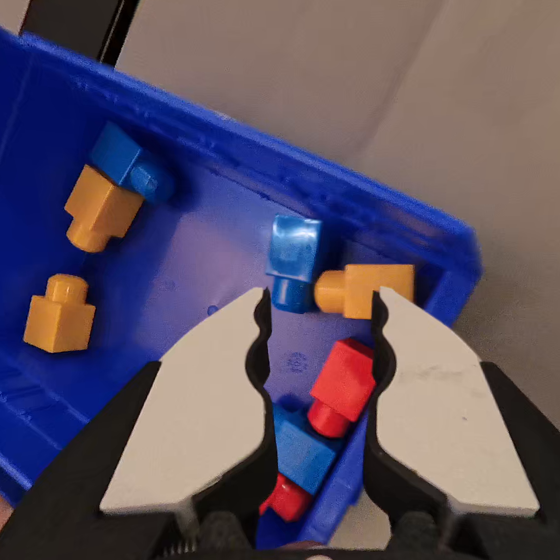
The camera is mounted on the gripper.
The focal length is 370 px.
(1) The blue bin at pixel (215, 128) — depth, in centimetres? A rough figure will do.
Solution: Its depth is about 17 cm.
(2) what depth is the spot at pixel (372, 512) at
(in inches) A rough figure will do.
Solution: It's 9 in away.
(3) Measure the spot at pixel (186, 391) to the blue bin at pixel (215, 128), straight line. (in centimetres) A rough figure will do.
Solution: About 13 cm.
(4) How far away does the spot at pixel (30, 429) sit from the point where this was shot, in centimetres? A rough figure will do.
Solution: The spot at pixel (30, 429) sits about 24 cm away.
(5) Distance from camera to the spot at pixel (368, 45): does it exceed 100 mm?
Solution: Yes
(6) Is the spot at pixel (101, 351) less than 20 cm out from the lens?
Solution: No
